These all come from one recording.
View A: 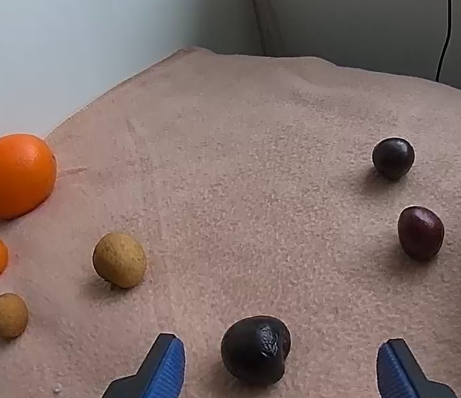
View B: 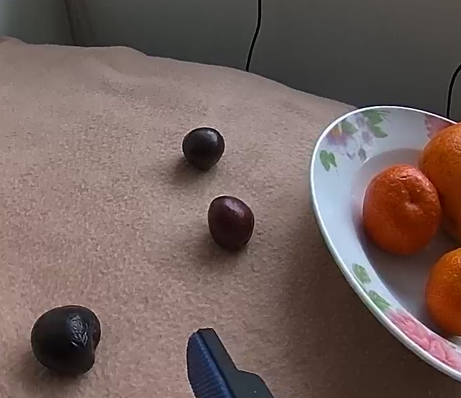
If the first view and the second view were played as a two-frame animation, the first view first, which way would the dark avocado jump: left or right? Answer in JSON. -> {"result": "left"}
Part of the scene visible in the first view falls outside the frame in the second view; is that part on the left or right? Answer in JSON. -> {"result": "left"}
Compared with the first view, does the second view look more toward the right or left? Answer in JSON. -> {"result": "right"}
